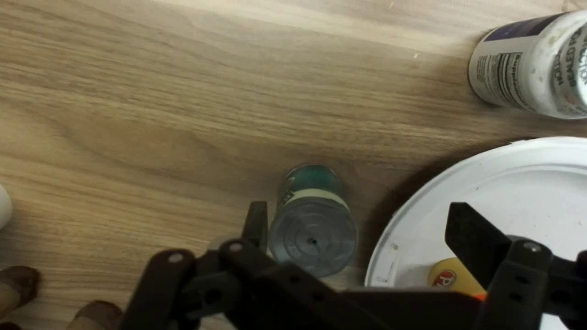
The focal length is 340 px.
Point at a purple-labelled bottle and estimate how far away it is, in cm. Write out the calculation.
Location: (513, 68)
Edges: (527, 19), (527, 111)
Span in pixels = 111 - 19 = 92 px
Real span: about 4.5 cm
Depth = focal length * real span / span in pixels = 340 * 4.5 / 92 = 16.6 cm
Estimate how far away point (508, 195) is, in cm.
22.4
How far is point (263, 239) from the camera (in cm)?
13.2
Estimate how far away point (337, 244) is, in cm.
16.9
